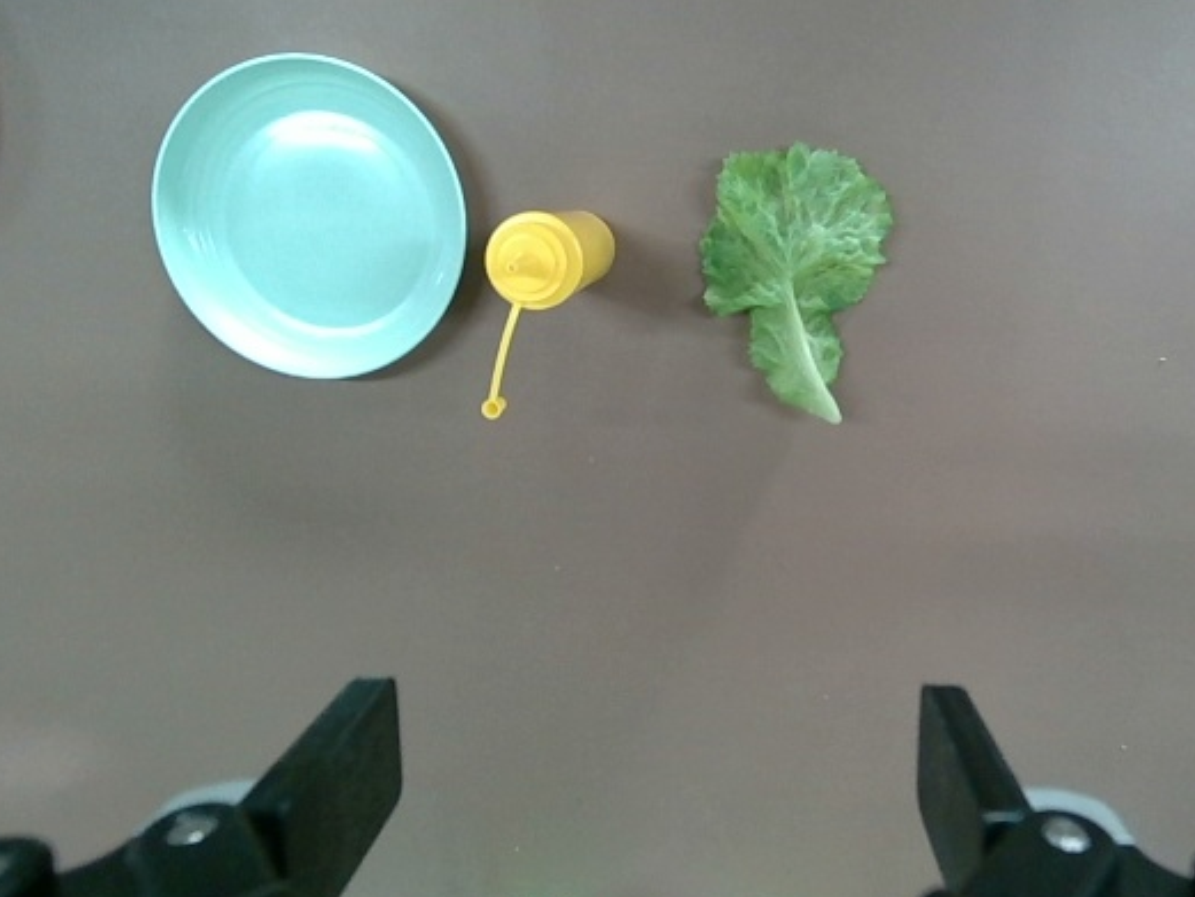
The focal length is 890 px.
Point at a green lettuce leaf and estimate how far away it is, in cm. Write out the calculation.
Pixel: (799, 228)
Edges: (759, 370), (820, 149)
Apparent size = √((820 − 759)² + (370 − 149)²) = 229 px
True size ≈ 14.2 cm
Distance from the camera = focal length × true size ÷ apparent size = 890 × 14.2 ÷ 229 = 55.2 cm
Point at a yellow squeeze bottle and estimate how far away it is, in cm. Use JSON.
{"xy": [544, 258], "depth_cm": 42.1}
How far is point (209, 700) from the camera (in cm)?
65.0
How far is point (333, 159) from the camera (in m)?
0.56
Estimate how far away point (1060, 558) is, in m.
0.60
